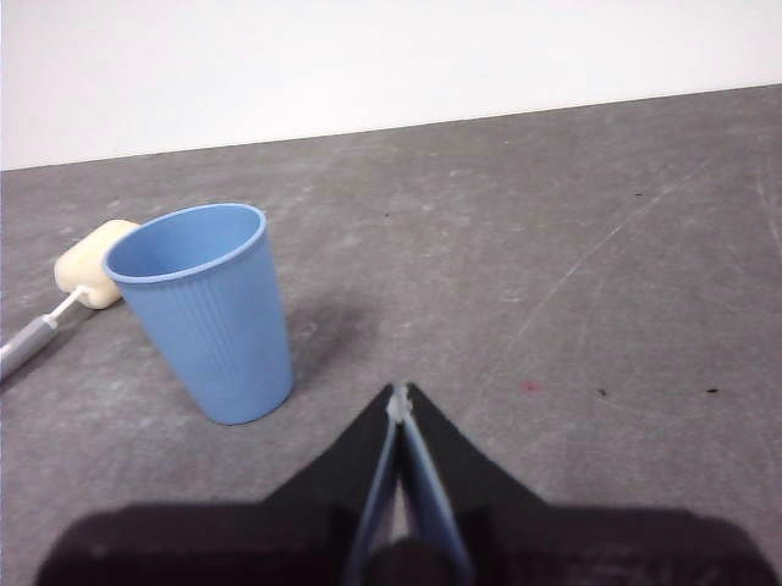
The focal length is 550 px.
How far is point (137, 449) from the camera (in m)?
0.312
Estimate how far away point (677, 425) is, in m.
0.263
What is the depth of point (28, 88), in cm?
81.1
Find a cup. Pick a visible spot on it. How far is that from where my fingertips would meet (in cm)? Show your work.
Where the fingertips would meet: at (400, 397), depth ≈ 13.4 cm
Cup: at (210, 309), depth ≈ 26.4 cm
Ahead = object depth - fingertip depth = 26.4 - 13.4 = 13.0 cm
Right of the fingertips ≈ -9.1 cm
Down from the fingertips ≈ -1.7 cm
Total distance = √(ahead² + right² + down²) = √(13.0² + (-9.1)² + (-1.7)²) = 16.0 cm
